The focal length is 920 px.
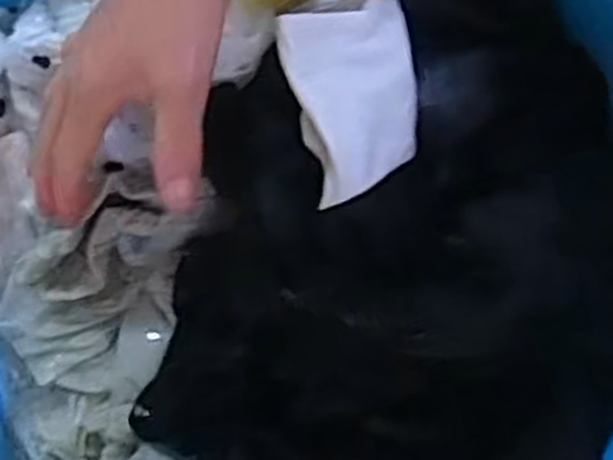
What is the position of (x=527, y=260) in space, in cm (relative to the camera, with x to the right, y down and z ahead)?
(10.6, 1.3, 44.1)

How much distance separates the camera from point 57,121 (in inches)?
17.05

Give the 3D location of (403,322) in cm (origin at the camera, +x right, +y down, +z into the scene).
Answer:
(4.4, 4.1, 42.6)

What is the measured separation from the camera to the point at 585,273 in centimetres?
44.0

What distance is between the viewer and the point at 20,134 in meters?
0.518

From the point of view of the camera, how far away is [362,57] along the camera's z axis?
0.415m

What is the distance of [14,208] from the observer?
0.520 meters

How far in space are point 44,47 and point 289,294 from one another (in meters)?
0.187

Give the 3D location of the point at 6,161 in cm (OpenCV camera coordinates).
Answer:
(-16.9, -4.0, 52.5)

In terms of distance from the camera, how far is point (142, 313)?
513 millimetres

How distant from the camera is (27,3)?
0.525m

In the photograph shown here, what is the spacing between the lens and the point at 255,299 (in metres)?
0.461

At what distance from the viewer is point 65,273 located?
499 millimetres
